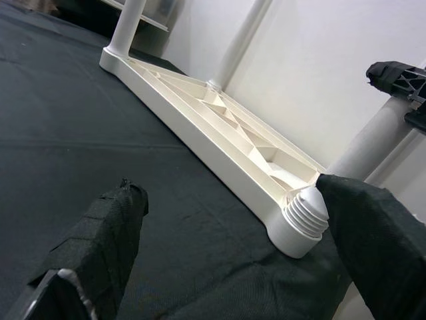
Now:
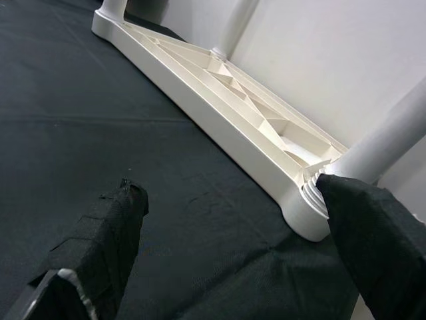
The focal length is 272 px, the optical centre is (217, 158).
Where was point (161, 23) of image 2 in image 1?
[161, 56]
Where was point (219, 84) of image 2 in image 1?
[213, 114]
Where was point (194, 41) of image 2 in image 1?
[191, 74]
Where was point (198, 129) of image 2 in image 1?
[192, 155]
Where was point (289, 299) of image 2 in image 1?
[269, 306]
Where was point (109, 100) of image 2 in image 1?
[114, 128]
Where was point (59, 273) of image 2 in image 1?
on the gripper
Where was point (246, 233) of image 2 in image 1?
[233, 248]
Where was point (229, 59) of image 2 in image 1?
[224, 90]
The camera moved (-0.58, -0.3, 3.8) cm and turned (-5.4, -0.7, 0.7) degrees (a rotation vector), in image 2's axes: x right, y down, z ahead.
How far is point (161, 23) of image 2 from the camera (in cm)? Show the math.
Match in image 1: (161, 56)
Lens distortion: small
With the camera's turn undone = (161, 56) rotated by (5.4, 0.7, -0.7) degrees = (161, 27)
Parallax in y = 27 − 23 = 4 px, too small to triangulate
Depth ≈ 95.5 cm
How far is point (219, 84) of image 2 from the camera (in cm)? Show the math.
Match in image 1: (213, 114)
Lens distortion: small
With the camera's turn undone = (213, 114) rotated by (5.4, 0.7, -0.7) degrees = (216, 87)
Parallax in x = 216 − 219 = -3 px, too small to triangulate
Depth ≈ 51.7 cm
